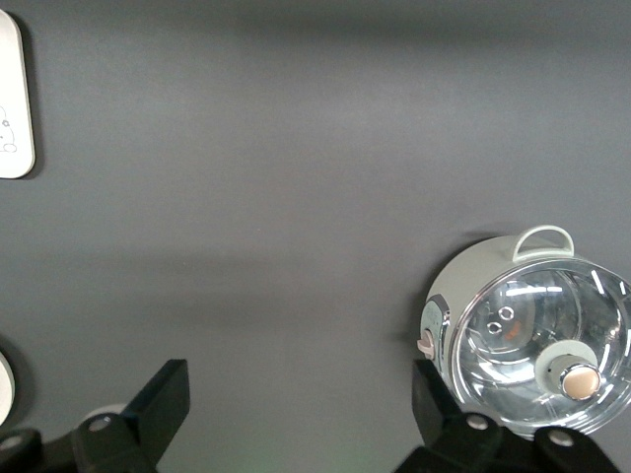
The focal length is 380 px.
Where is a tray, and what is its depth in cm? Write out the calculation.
Location: (15, 99)
Opposite edges: (17, 26), (17, 178)
Size in pixels = 178 − 26 = 152 px
Physical size ≈ 20.1 cm
Depth = focal length × physical size / size in pixels = 380 × 20.1 / 152 = 50.3 cm
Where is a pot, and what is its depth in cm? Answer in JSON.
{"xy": [527, 336], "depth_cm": 48.3}
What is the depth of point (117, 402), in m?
0.614
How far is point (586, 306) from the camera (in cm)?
46.7
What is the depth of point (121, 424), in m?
0.112
